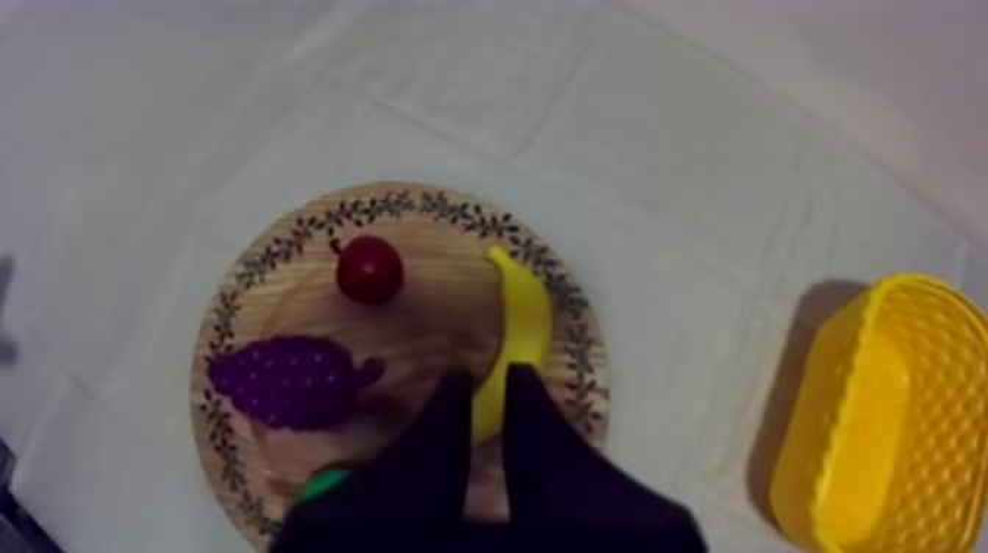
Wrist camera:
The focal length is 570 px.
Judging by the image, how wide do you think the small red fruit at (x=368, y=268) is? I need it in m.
Roughly 0.045 m.

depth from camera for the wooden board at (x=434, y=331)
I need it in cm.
Roughly 40.4 cm.

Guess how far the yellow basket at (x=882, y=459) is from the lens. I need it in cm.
Roughly 40.5 cm.

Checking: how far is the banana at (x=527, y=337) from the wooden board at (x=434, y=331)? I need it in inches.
Roughly 2.8 in.

